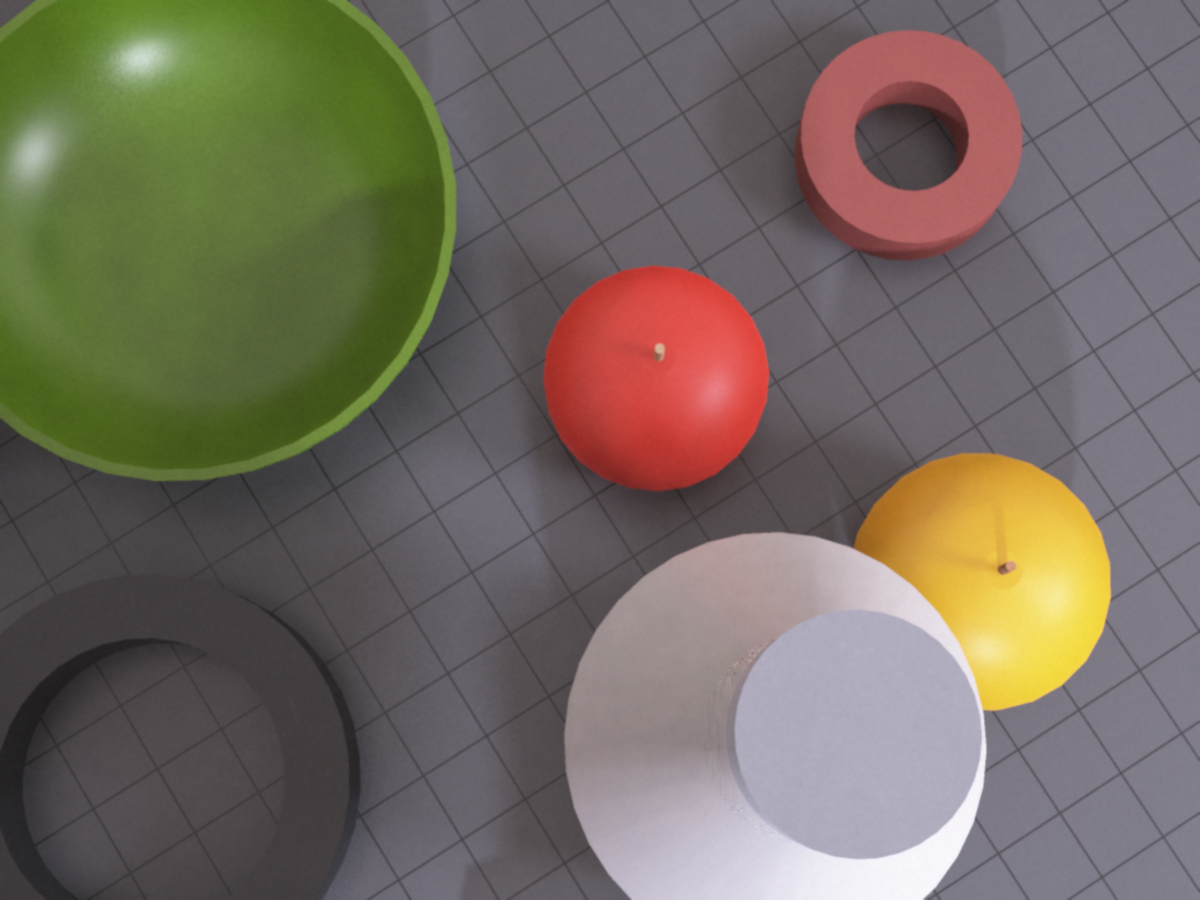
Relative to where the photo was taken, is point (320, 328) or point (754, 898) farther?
point (320, 328)

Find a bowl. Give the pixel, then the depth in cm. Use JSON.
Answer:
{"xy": [210, 228], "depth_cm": 55.0}

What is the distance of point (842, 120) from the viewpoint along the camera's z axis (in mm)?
539

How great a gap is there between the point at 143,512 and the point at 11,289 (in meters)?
0.072

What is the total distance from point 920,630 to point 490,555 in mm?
312

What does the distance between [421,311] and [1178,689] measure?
0.233 m

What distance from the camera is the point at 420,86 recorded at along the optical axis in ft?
1.697

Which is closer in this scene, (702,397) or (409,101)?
(702,397)

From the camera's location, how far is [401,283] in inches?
21.06

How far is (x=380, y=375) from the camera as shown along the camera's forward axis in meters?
0.516

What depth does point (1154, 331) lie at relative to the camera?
1.800 feet

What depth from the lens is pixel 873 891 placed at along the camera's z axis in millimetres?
321

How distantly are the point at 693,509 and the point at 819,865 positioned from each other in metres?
0.244

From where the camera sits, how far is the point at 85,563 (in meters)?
0.539

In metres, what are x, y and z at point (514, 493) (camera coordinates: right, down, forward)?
(-0.024, 0.012, 0.542)

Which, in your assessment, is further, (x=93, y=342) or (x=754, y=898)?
(x=93, y=342)

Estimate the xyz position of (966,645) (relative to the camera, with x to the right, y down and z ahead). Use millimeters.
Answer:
(91, 49, 478)

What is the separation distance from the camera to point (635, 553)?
0.539 metres
